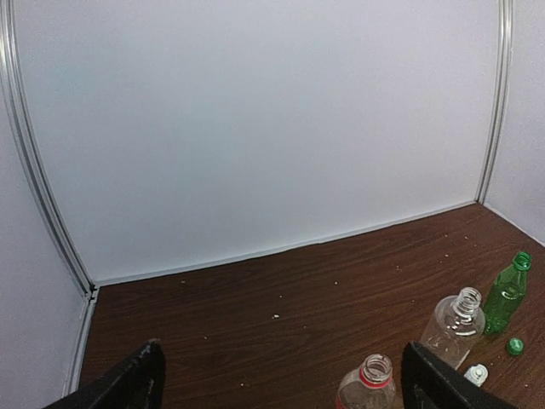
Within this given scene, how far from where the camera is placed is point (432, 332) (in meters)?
0.292

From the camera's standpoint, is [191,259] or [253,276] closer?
[253,276]

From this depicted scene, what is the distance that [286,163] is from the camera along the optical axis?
57.7 cm

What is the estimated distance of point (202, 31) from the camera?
420 mm

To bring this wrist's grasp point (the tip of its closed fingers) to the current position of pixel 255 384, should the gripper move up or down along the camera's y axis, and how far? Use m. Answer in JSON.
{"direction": "down", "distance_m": 0.193}

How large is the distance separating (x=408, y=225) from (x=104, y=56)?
781mm

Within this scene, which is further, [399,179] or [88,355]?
[399,179]

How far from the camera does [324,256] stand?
24.11 inches

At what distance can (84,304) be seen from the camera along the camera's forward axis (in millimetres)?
508

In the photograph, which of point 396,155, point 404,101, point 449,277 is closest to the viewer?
point 449,277

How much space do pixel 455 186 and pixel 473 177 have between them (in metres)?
0.095

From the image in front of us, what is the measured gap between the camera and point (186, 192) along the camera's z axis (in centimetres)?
54.3

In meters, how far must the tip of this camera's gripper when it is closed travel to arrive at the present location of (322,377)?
0.334

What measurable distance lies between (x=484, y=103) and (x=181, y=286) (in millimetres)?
953

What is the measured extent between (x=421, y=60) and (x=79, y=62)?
0.719 meters

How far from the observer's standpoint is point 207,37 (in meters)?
0.427

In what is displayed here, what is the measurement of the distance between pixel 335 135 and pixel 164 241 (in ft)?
1.392

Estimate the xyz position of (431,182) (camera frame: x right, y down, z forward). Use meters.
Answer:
(0.425, -0.085, 0.724)

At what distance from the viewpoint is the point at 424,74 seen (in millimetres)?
573

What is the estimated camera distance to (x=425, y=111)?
617 millimetres

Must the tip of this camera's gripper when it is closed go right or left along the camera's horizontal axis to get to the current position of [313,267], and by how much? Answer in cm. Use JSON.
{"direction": "right", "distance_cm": 7.0}

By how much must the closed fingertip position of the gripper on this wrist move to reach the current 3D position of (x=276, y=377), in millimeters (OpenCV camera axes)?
(-6, 185, 278)

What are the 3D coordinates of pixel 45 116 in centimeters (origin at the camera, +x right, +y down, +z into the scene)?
(-43.5, -18.0, 38.8)

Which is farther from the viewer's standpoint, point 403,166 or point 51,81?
point 403,166

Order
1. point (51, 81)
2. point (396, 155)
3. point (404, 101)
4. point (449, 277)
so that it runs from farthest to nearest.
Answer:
point (396, 155) → point (404, 101) → point (449, 277) → point (51, 81)

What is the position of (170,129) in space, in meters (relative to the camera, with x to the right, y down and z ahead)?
(-0.199, -0.153, 0.481)

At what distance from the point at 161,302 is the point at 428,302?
1.673 feet
